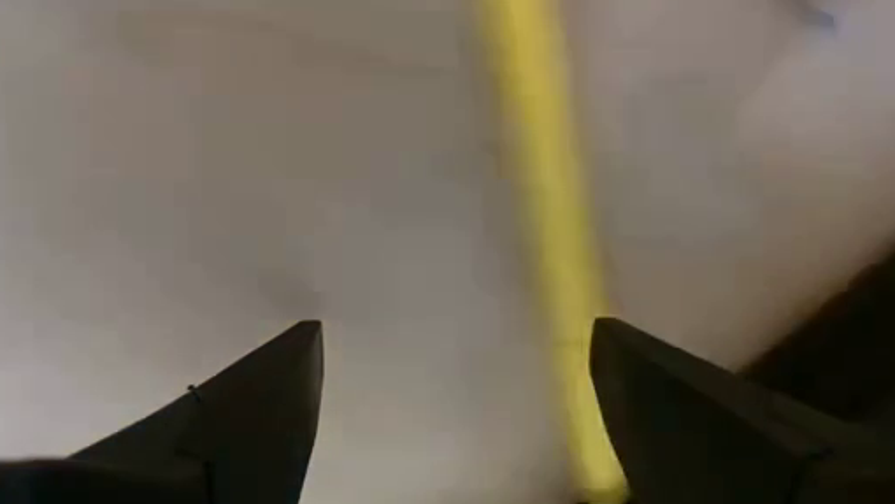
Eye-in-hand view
Lining the jaws up with the yellow stick at pixel (550, 227) requires a translation of 20 mm right and 19 mm up.
To be level with the yellow stick at pixel (550, 227), the gripper must still advance 13 mm.
